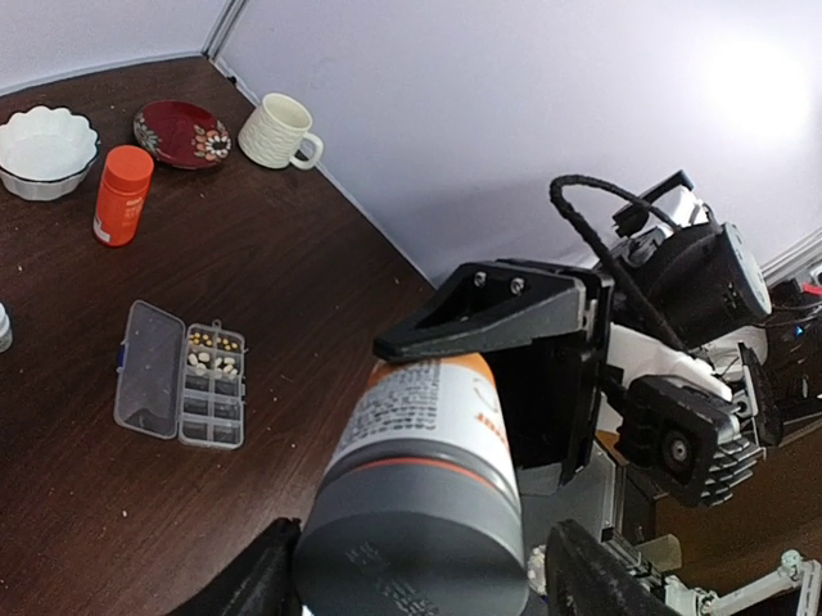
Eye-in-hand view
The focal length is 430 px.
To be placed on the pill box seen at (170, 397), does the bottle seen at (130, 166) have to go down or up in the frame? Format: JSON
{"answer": "down"}
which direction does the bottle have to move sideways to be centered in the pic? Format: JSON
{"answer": "right"}
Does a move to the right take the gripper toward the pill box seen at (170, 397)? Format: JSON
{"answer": false}
